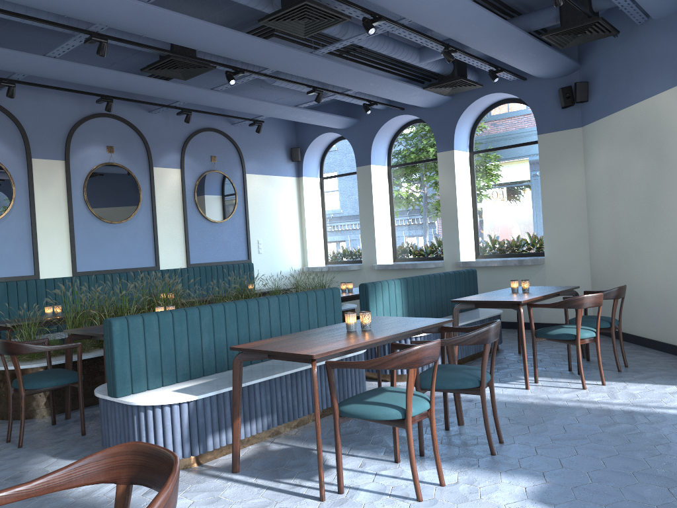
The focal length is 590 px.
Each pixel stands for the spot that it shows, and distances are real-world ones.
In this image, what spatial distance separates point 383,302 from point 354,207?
521cm

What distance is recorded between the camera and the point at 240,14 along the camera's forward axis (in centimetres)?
637

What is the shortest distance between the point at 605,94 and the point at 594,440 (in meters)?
4.80

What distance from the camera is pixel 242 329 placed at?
4.44m

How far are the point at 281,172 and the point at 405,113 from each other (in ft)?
8.55

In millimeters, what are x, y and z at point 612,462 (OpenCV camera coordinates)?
(1546, 1177, 3308)

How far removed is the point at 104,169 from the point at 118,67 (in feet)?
4.57

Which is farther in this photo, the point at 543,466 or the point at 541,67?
the point at 541,67

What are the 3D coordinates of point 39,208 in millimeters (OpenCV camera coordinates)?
(-3812, -577, 7470)

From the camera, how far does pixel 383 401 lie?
3089 mm

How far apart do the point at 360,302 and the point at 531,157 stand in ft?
14.3

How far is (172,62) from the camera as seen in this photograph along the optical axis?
643 centimetres

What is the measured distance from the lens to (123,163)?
8.37 m

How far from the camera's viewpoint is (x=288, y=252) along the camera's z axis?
10.8m

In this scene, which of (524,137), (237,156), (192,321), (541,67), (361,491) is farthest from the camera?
(237,156)

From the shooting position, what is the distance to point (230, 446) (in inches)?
152

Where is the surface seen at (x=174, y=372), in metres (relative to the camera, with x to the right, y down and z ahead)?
(-1.11, 0.80, 3.98)

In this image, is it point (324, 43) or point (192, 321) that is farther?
point (324, 43)

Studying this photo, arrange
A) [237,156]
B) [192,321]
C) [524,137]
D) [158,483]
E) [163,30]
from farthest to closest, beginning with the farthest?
[237,156] > [524,137] > [163,30] > [192,321] > [158,483]

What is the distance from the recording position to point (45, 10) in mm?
5017

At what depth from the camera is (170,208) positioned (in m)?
8.92

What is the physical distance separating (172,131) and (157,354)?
5867mm

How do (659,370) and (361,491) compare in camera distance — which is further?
(659,370)
